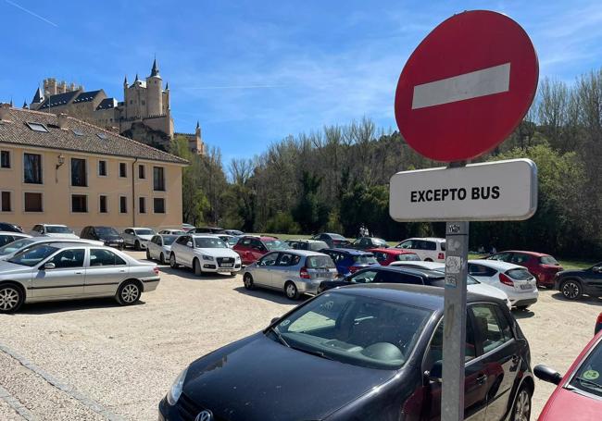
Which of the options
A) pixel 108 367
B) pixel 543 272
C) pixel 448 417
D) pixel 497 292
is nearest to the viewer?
pixel 448 417

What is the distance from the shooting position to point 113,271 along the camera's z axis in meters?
11.5

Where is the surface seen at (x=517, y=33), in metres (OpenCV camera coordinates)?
(0.97, -0.79, 2.00)

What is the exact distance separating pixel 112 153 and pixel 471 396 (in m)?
44.1

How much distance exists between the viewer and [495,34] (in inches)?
81.6

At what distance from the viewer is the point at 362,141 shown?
211ft

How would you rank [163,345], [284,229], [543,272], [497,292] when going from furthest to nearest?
[284,229] > [543,272] > [497,292] > [163,345]

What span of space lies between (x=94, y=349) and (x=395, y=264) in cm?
866

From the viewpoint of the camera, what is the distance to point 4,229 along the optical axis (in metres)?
25.2

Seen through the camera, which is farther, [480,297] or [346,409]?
[480,297]

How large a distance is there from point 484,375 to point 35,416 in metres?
4.22

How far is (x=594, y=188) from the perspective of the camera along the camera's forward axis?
31.3 metres

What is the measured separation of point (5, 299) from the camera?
32.0 ft

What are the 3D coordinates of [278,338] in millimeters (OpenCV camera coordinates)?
(-208, 1174, 4102)

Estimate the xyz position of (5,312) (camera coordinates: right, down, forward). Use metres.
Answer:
(-6.46, 2.22, 9.75)

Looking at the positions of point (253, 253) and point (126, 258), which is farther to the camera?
point (253, 253)

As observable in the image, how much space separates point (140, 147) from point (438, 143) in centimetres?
4787

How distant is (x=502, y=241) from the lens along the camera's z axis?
3769 centimetres

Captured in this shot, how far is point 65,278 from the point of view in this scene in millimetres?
10625

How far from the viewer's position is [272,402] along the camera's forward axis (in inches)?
114

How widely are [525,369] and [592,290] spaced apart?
13592mm

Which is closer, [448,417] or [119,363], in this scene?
[448,417]

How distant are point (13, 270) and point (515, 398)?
33.8 feet
